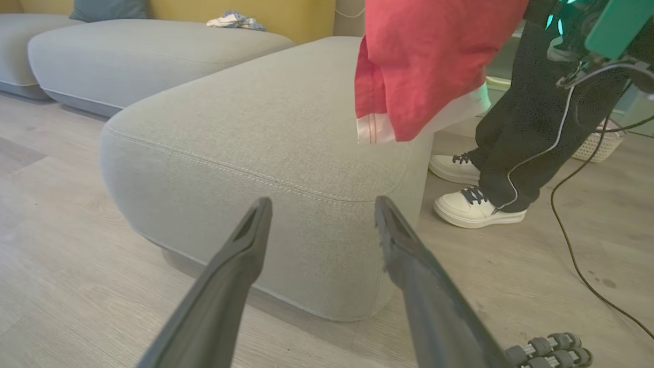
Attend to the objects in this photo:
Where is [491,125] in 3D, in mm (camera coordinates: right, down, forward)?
(469, -167, 732)

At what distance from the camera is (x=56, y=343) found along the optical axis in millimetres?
473

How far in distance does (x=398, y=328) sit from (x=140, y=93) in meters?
1.112

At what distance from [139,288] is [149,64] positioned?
719 millimetres

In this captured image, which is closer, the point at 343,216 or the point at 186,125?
the point at 343,216

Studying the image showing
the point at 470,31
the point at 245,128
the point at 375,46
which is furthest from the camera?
the point at 245,128

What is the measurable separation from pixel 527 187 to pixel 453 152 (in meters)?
0.448

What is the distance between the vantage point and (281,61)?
2.184 ft

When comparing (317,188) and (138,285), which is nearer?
(317,188)

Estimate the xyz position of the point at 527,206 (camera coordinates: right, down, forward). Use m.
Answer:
(0.560, 0.063, 0.721)

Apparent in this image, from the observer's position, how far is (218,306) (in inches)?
2.67

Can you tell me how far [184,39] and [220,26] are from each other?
0.241 meters

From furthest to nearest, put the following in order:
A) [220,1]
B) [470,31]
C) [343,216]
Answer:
[220,1] → [343,216] → [470,31]

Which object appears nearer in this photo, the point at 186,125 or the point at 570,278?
the point at 186,125

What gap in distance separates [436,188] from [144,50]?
110.1 centimetres

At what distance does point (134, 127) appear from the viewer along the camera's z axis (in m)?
0.414

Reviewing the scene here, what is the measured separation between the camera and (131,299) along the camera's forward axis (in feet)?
1.805

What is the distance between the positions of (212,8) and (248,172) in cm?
133.6

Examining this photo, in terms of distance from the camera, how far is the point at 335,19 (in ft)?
4.456

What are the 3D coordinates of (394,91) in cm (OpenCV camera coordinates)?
(5.1, -7.0, 19.7)

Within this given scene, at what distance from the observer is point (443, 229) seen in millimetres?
755

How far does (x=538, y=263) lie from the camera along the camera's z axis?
2.213 ft

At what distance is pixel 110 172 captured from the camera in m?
0.443
